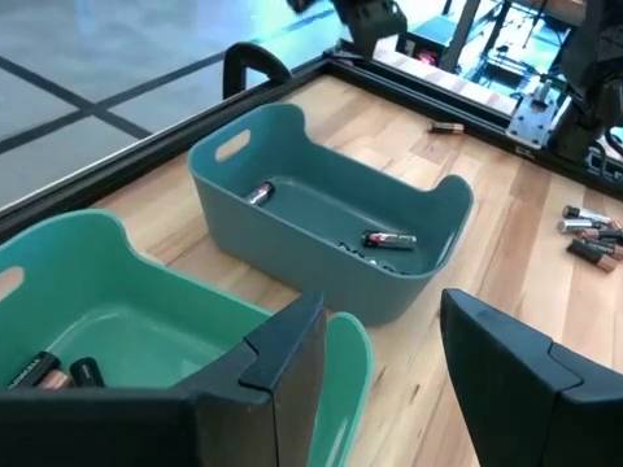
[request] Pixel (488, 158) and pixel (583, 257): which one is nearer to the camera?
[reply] pixel (583, 257)
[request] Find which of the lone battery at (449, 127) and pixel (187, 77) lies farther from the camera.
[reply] pixel (187, 77)
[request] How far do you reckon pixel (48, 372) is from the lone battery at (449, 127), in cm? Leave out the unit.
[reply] 50.9
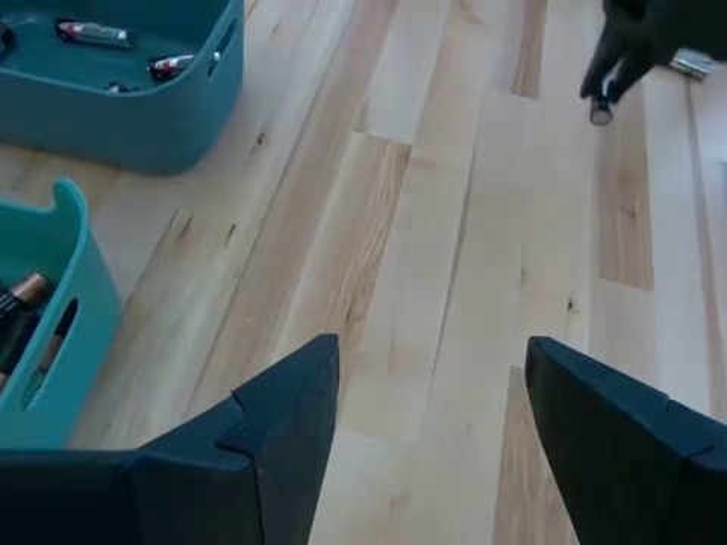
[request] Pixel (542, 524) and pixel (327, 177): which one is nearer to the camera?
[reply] pixel (542, 524)
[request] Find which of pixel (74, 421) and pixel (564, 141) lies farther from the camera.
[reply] pixel (564, 141)
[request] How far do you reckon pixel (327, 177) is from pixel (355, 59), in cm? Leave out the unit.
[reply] 12.2
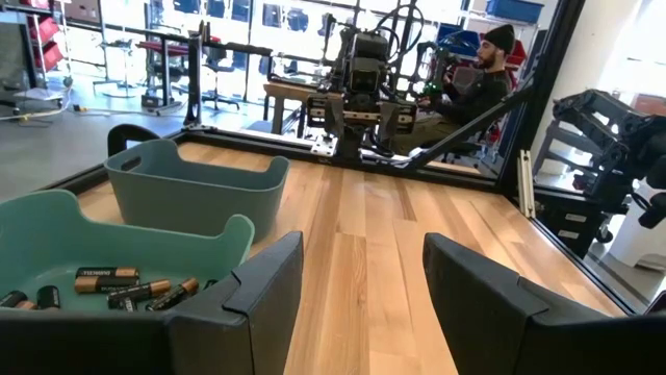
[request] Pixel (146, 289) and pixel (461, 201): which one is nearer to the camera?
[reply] pixel (146, 289)
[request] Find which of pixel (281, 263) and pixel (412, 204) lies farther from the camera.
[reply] pixel (412, 204)
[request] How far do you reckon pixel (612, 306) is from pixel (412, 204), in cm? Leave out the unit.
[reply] 31.4
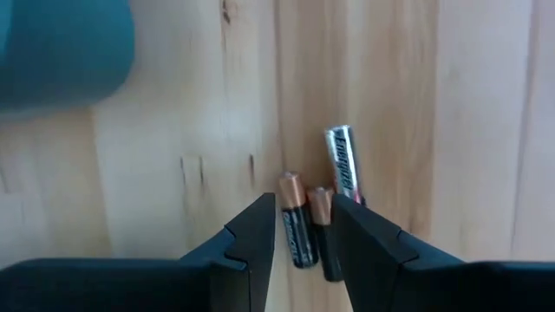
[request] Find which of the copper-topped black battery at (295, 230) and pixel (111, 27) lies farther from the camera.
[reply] copper-topped black battery at (295, 230)
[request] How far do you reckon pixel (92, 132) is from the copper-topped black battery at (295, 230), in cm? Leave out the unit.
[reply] 11.4
